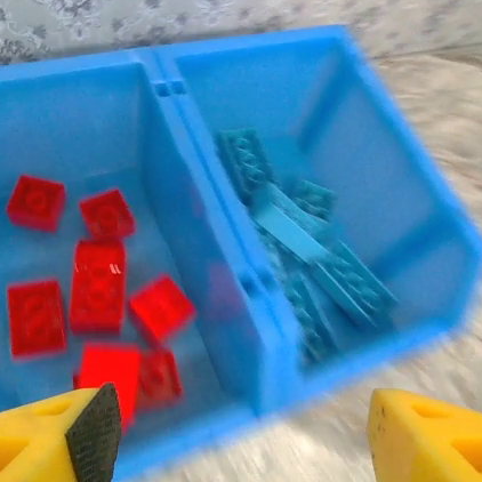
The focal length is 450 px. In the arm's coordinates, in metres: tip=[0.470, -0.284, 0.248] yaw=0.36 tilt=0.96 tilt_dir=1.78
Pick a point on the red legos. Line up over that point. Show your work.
Red legos: at (97, 290)
Where the gripper would land: (171, 459)
Gap right in the picture: about -0.053 m
Gap up in the picture: about 0.096 m
Picture right, in the arm's axes = (cos(yaw), sin(yaw)) = (cos(0.36), sin(0.36)) = (0.936, 0.352)
Picture up, in the arm's axes = (-sin(yaw), cos(yaw)) = (-0.352, 0.936)
Move = gap right * picture right + gap up * picture up = -0.053 * (0.936, 0.352) + 0.096 * (-0.352, 0.936) = (-0.083, 0.071) m
Target = tip + move = (0.470, -0.284) + (-0.083, 0.071) = (0.387, -0.213) m
Length of the move = sqrt((-0.083)^2 + 0.071^2) = 0.109 m
Already lined up (within 0.02 m)? 0.109 >= 0.02, so no
